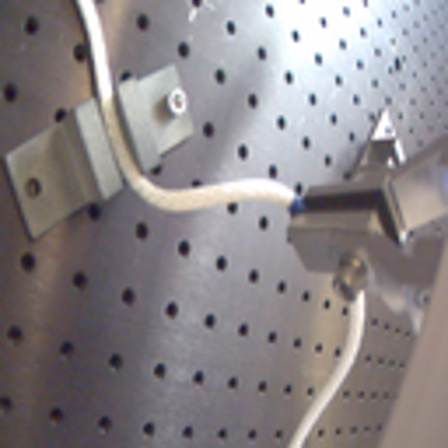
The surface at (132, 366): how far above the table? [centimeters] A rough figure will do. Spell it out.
zero centimetres
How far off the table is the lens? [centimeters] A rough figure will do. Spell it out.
sixteen centimetres
